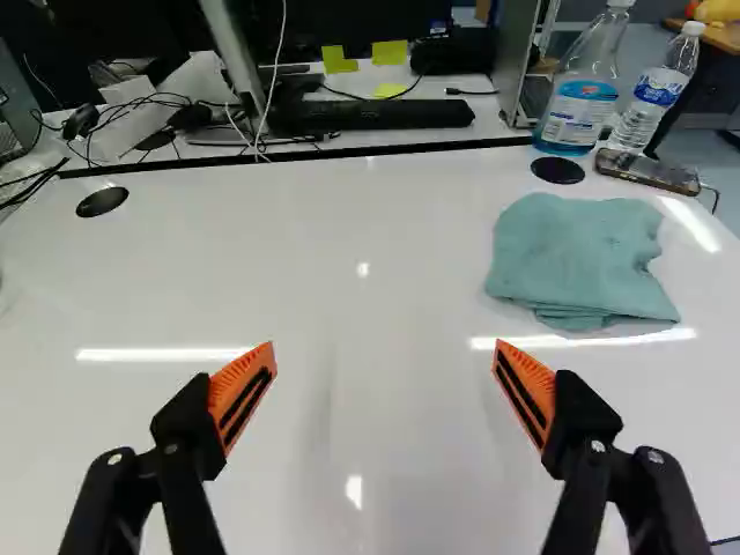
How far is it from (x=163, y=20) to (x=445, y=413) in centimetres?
79.1

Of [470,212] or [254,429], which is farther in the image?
[470,212]

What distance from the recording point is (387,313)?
1.068ft

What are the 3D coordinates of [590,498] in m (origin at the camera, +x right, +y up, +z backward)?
(0.067, -0.068, -0.086)

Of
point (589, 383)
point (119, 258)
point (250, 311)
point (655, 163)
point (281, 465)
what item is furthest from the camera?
point (655, 163)

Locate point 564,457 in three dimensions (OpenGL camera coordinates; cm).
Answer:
(7.5, -6.9, -11.1)

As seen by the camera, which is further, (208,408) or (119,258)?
(119,258)

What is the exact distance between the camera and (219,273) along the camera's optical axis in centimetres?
37.5

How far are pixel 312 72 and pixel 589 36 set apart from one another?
74.6cm

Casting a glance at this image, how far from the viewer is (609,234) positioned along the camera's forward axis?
0.326 metres

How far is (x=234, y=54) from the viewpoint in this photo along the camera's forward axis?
1.580ft

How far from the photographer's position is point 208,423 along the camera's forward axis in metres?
0.114

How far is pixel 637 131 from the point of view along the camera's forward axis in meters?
0.477

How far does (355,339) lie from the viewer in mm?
306

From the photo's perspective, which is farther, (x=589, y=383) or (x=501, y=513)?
(x=589, y=383)

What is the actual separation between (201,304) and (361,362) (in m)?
0.218

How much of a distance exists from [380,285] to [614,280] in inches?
10.22

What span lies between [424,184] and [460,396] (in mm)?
361

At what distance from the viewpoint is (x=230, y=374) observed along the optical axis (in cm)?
14.0

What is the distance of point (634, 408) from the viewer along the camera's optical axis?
0.251m

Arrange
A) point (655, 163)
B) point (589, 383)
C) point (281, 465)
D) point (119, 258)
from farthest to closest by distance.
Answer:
point (655, 163)
point (119, 258)
point (589, 383)
point (281, 465)

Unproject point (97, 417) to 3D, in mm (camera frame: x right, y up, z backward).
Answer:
(-279, -128, -263)
